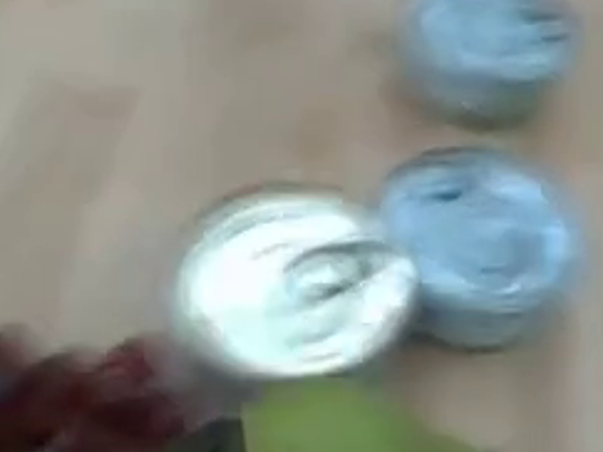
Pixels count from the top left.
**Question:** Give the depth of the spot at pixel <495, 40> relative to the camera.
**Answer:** 40.1cm

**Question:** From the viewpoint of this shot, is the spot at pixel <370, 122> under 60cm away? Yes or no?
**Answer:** yes

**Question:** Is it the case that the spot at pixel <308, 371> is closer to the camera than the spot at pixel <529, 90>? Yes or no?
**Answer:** yes

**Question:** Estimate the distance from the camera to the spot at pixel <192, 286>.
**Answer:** 29.1cm

